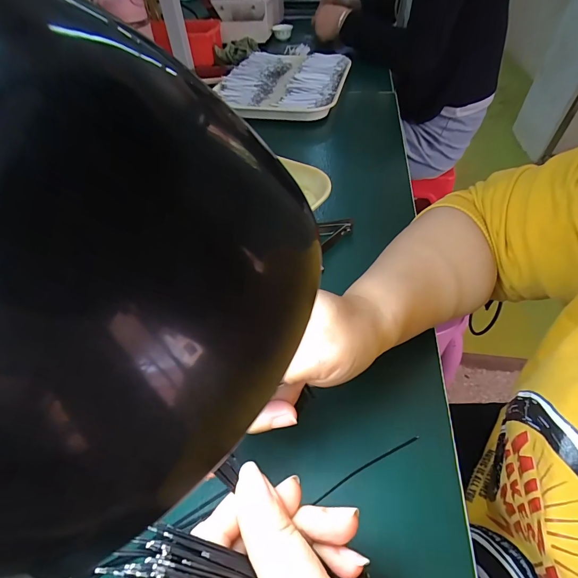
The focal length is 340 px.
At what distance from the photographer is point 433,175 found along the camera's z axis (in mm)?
996

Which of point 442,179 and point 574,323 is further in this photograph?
point 442,179

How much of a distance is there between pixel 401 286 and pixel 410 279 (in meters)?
0.010

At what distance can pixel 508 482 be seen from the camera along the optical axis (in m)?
0.221

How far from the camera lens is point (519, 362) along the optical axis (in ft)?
3.621

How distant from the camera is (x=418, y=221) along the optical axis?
11.44 inches

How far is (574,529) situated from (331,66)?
726 millimetres

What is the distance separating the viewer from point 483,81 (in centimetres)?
86.7

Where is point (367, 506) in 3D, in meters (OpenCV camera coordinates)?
(0.047, 0.131, 0.204)

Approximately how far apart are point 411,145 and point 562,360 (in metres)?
0.853

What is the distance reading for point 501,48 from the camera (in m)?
0.794

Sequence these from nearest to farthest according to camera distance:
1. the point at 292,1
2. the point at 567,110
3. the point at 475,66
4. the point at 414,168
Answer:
the point at 475,66 → the point at 414,168 → the point at 292,1 → the point at 567,110

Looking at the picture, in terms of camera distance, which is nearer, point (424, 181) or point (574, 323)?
point (574, 323)

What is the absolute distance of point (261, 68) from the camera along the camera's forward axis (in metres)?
0.647

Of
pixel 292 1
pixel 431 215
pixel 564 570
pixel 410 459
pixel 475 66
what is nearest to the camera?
pixel 564 570

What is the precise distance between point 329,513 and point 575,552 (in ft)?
0.371

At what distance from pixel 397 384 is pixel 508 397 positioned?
3.259ft

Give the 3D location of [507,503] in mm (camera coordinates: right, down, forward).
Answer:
(145, 143, 225)

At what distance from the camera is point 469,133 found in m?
0.916

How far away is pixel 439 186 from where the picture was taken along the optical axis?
104.1 cm

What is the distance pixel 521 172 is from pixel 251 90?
0.502 metres

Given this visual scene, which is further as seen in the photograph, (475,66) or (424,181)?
(424,181)

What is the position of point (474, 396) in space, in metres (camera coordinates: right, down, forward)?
(0.572, 0.330, 1.041)
